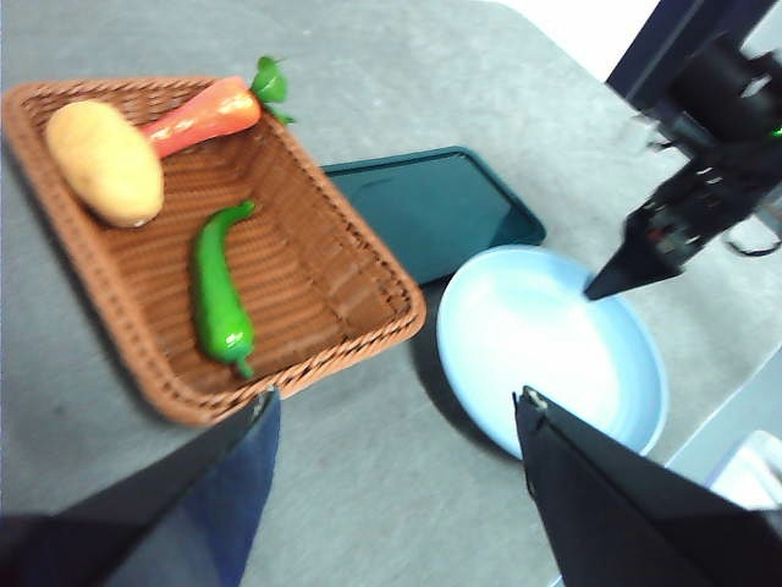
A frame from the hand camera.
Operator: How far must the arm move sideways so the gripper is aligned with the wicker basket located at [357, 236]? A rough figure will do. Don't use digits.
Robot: left by three centimetres
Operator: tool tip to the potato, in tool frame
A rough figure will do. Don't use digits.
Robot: left by nineteen centimetres / up by three centimetres / forward by twenty-five centimetres
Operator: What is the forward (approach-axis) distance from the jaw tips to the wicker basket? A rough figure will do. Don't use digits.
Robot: thirty centimetres
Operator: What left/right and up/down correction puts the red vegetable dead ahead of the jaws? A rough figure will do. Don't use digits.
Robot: left by sixteen centimetres / up by five centimetres
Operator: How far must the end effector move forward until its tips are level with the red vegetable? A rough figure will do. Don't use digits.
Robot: thirty-four centimetres
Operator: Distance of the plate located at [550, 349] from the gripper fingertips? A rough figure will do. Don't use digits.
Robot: thirty-eight centimetres
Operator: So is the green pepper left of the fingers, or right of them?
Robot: left
